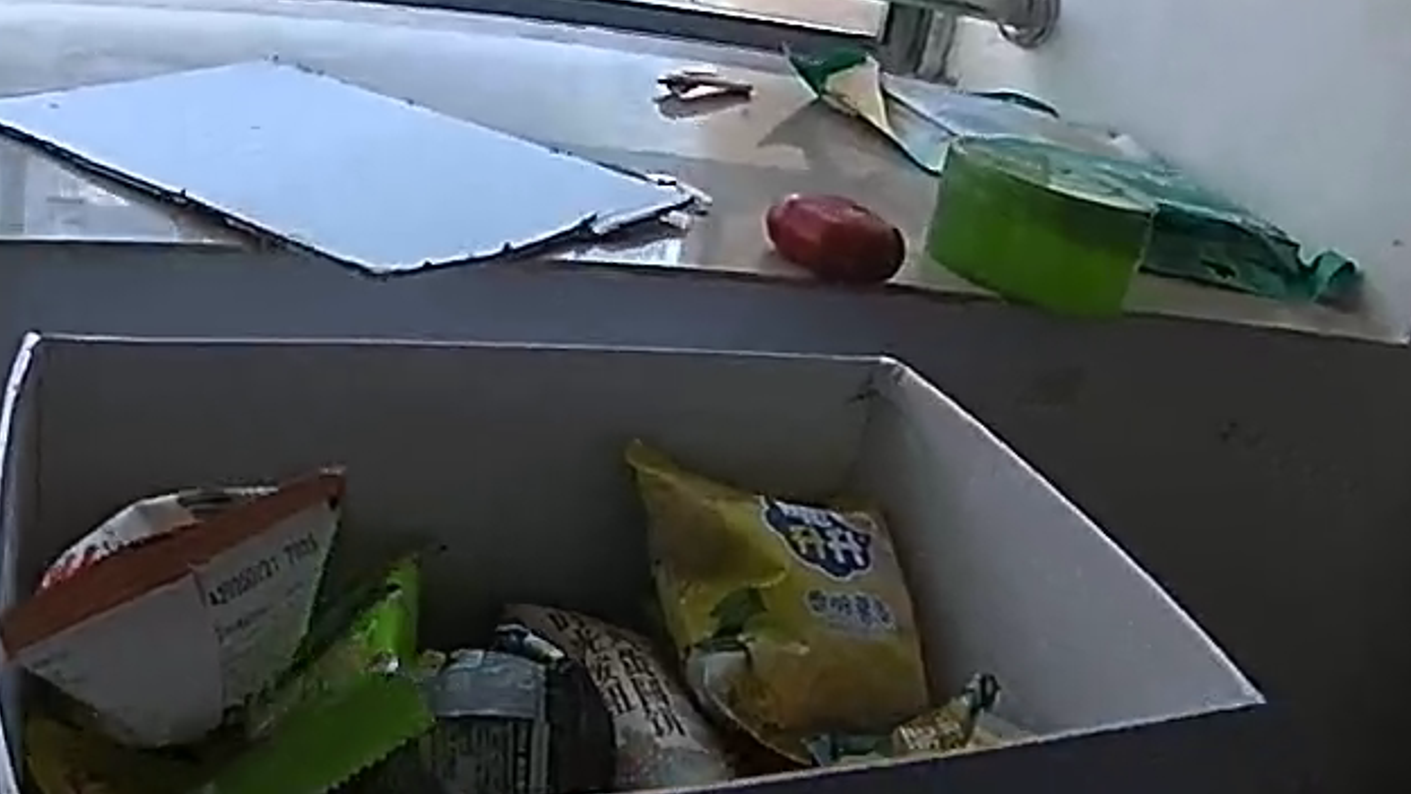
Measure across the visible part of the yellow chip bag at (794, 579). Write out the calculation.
True size ≈ 7.9 cm
Edge pixels: (658, 615), (897, 553)
Size in pixels = sqrt((897 - 658)^2 + (615 - 553)^2) = 247 px
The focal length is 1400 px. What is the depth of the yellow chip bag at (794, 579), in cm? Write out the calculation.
Depth = focal length * true size / size in pixels = 1400 * 7.9 / 247 = 44.8 cm
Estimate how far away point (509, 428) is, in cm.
43.1
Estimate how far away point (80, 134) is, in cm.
55.0
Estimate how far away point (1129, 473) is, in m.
0.658
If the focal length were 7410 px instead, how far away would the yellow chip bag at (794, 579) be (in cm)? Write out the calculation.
Depth = focal length * true size / size in pixels = 7410 * 7.9 / 247 = 237.0 cm
